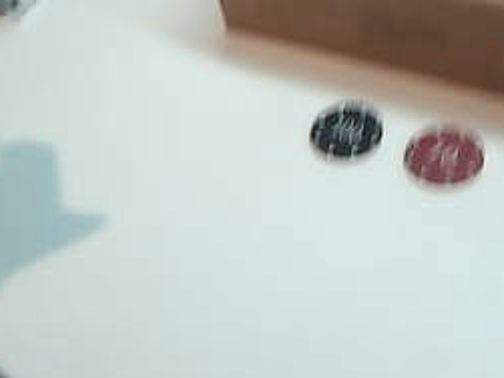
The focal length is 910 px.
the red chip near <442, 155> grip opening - 0.04 metres
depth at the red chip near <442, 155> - 0.46 metres
